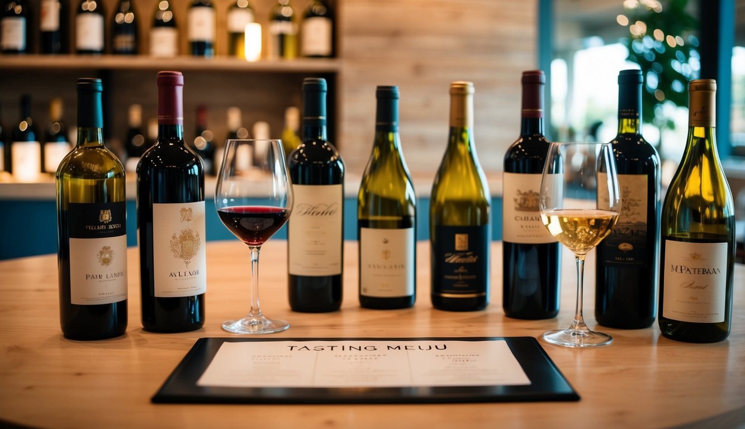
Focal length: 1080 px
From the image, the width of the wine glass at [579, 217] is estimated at 8.4 cm.
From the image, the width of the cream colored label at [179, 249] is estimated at 6.0 cm.
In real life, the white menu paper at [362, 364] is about 32.3 cm long.
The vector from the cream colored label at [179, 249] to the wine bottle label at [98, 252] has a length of 9.1 cm.
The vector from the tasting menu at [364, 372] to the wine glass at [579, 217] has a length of 30.0 cm.
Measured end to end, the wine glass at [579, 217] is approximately 22.6 cm.
